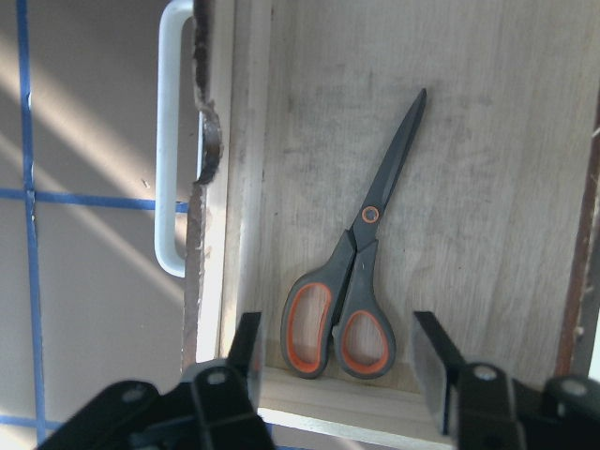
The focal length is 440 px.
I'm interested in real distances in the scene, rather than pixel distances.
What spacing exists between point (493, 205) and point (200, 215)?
0.170 m

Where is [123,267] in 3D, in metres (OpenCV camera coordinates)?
(-0.175, 0.042, 0.416)

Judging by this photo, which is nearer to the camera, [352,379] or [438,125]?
[438,125]

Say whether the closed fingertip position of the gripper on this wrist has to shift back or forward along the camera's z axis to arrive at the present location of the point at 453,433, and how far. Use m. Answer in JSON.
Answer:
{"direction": "back", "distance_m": 0.057}

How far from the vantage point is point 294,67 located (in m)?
0.272

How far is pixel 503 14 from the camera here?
0.246 meters

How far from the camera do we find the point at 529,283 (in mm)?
265

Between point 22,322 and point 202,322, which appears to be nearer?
point 202,322

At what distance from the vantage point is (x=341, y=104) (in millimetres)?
270

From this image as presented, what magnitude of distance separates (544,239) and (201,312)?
20.3cm

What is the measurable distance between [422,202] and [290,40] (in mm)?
129

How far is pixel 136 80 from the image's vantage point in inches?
15.21

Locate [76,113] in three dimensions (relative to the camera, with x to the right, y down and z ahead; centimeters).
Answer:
(-20.9, -9.9, 39.5)

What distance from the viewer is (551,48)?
9.60 inches

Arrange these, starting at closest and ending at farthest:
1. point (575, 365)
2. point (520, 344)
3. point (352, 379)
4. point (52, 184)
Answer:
point (575, 365) < point (520, 344) < point (352, 379) < point (52, 184)

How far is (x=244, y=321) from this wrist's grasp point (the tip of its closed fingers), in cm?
3.5

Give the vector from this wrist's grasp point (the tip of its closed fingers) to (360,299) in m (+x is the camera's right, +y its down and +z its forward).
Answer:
(0.022, 0.009, 0.119)

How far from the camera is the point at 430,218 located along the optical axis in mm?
270

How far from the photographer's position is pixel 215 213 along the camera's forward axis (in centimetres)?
24.1

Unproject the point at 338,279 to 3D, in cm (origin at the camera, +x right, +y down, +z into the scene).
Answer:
(2.0, 3.6, 27.9)

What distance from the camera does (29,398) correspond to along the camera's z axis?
0.450m

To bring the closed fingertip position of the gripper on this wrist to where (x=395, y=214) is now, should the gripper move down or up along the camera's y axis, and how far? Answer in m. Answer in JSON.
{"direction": "up", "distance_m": 0.045}

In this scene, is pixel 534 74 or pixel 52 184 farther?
pixel 52 184

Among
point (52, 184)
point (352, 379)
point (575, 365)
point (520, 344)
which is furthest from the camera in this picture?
point (52, 184)

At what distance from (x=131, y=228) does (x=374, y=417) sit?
27.7cm

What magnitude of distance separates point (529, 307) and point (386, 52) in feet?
0.582

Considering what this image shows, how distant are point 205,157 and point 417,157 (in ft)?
0.412
